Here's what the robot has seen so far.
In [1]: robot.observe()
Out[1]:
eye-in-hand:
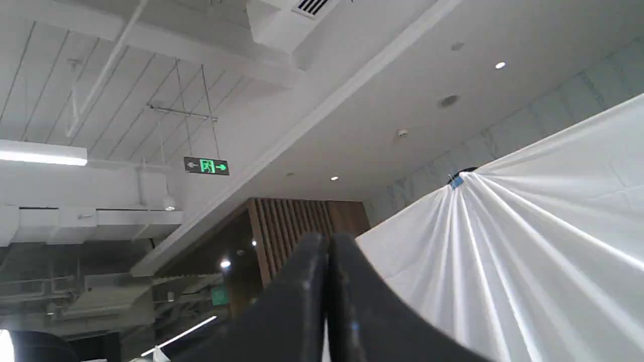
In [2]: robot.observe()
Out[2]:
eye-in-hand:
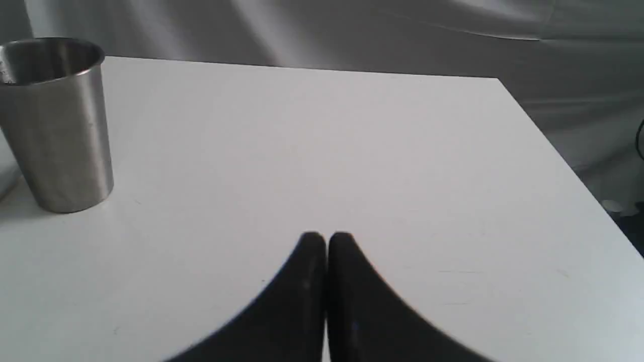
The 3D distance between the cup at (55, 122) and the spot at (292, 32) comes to 0.536 meters.
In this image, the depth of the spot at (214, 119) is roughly 0.522 meters.
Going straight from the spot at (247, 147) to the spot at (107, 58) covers 0.292 meters.
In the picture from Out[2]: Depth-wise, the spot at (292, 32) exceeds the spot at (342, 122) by 0.236 meters.
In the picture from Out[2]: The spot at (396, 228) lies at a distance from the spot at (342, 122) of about 0.194 meters.
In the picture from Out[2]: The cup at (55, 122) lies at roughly 0.312 meters from the camera.
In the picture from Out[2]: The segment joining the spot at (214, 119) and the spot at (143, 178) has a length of 0.133 meters.
